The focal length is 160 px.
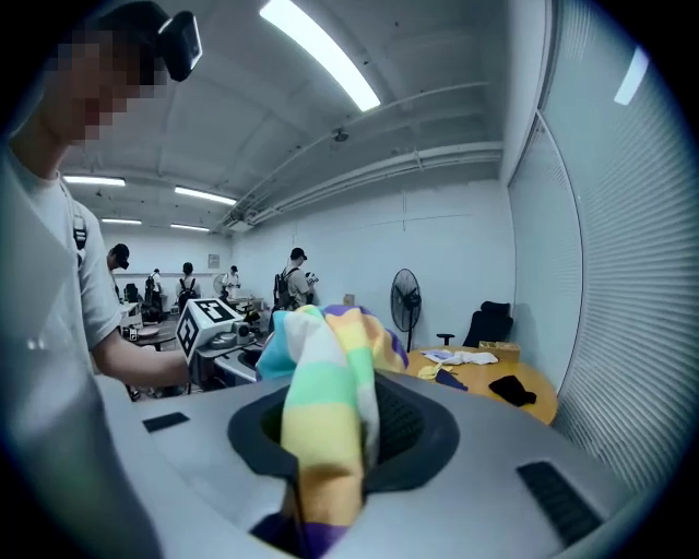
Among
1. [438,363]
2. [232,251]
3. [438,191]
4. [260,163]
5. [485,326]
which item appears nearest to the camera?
[438,363]

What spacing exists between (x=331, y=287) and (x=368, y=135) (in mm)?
2428

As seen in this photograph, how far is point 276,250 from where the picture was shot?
3872mm

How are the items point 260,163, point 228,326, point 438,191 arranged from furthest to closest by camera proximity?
point 260,163, point 438,191, point 228,326

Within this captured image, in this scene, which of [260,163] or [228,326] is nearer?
[228,326]

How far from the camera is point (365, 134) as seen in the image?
70.31 inches

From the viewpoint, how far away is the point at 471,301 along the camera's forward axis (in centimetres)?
170.2

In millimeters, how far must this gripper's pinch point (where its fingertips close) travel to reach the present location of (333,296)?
2793

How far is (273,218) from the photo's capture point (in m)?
3.990

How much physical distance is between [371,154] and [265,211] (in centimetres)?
246.0

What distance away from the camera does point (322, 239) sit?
300.9 centimetres

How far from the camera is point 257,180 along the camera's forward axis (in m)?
3.206

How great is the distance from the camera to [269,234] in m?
4.090

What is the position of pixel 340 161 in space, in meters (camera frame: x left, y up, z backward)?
(0.156, 2.180, -2.484)

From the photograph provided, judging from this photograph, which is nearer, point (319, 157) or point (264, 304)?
point (319, 157)

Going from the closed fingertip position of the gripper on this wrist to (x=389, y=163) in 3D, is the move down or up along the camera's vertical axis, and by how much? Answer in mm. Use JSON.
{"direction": "up", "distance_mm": 1536}

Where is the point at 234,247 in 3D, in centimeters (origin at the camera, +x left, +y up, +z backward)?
(459.6, 153.2, -574.7)

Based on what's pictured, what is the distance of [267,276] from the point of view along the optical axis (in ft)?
13.553

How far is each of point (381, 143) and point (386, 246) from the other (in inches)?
63.94

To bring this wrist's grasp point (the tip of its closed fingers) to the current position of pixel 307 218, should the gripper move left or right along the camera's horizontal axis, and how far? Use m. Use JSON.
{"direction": "left", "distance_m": 0.861}

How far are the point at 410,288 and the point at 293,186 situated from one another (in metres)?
3.217

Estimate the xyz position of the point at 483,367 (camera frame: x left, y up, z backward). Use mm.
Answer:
(-859, -525, -820)

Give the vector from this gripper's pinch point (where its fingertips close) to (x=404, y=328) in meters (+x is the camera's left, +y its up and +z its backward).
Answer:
(-0.696, -0.477, -1.849)

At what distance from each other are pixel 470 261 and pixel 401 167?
55.71 inches

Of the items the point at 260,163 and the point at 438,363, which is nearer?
the point at 438,363

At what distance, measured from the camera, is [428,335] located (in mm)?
2018

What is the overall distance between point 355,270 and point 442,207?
1.555 m
